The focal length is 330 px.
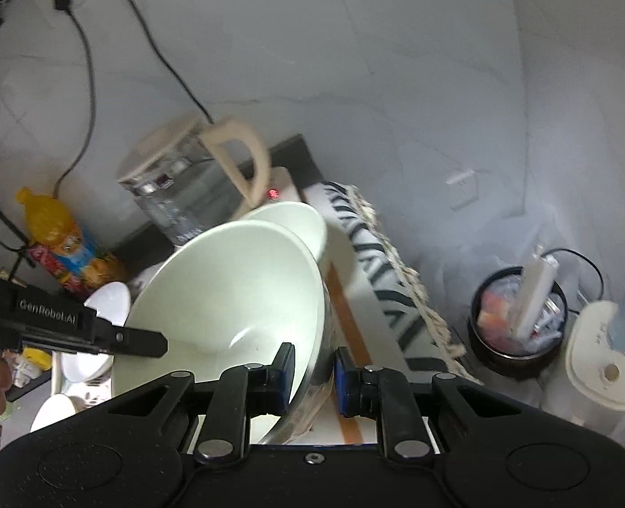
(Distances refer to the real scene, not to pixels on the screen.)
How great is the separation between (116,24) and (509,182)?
975mm

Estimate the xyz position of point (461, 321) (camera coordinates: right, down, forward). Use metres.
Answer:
(0.359, 0.159, 0.735)

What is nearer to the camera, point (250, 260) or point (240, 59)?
point (250, 260)

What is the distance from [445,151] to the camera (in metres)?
0.695

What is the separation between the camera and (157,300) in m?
0.195

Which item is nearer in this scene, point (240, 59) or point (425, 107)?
point (240, 59)

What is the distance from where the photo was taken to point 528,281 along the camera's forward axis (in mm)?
606

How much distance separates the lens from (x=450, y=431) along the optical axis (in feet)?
0.216

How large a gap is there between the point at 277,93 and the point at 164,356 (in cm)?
48.1

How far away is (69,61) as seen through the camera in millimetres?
367

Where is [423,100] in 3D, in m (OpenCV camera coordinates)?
(0.223, -0.313, 0.600)

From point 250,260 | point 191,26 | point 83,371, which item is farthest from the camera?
point 83,371

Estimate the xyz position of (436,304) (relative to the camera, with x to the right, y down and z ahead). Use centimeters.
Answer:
(31.1, 12.4, 79.0)

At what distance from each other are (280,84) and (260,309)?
17.76 inches

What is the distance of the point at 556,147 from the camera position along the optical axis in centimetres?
62.0

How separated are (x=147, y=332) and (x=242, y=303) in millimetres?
63

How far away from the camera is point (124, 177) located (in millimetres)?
383

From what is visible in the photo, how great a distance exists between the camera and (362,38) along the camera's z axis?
49.2cm

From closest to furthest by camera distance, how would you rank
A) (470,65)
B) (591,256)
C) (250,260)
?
(250,260), (470,65), (591,256)

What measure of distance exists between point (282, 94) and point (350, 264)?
0.332m

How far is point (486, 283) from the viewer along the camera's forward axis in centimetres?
70.0

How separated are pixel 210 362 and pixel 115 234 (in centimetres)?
54.3

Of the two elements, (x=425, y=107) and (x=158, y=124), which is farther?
(x=425, y=107)
